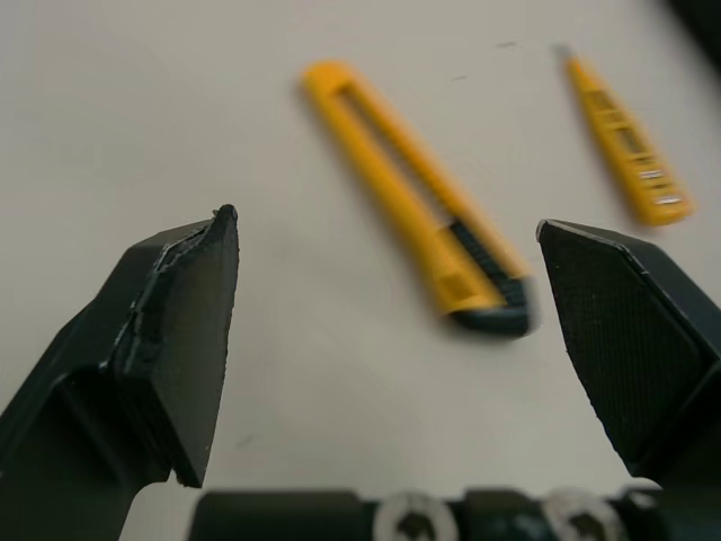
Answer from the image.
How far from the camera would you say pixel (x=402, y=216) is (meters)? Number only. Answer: 0.172
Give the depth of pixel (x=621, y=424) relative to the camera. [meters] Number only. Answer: 0.070
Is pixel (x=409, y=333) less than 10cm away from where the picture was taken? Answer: no
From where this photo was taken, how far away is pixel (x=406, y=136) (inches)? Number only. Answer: 7.6
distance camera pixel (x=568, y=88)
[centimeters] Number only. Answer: 25.5
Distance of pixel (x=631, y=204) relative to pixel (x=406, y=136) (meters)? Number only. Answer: 0.116
